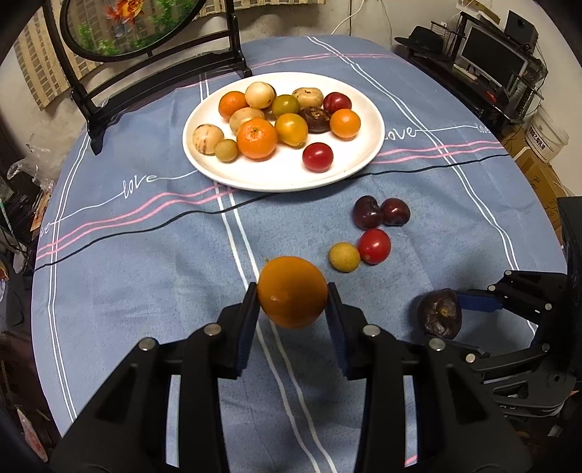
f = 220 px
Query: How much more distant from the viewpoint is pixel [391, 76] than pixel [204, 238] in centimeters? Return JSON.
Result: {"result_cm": 14.1}
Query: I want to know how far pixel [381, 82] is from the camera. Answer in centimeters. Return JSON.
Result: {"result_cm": 33.3}
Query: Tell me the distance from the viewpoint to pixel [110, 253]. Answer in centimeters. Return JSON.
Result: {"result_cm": 19.7}
